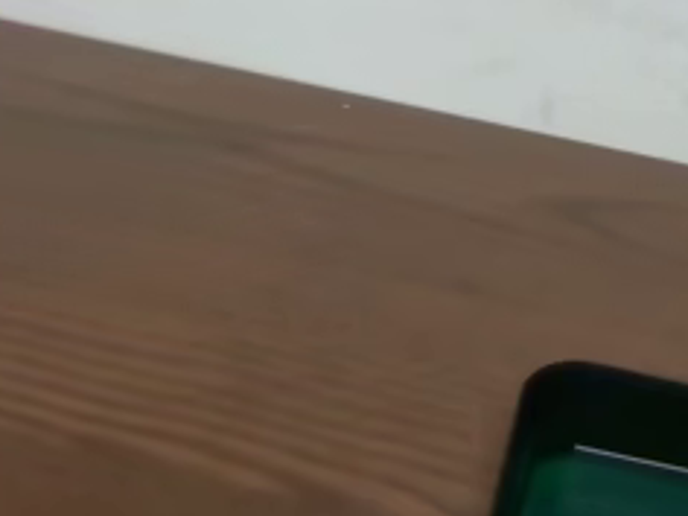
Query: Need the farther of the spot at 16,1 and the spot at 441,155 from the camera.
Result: The spot at 16,1
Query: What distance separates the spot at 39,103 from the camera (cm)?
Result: 58.4 centimetres
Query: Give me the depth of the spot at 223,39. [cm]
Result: 64.5 centimetres
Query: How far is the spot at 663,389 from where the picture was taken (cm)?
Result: 32.1 centimetres
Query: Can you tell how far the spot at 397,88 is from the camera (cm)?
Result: 61.4 centimetres
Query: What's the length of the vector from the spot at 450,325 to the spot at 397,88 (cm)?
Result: 23.8 centimetres
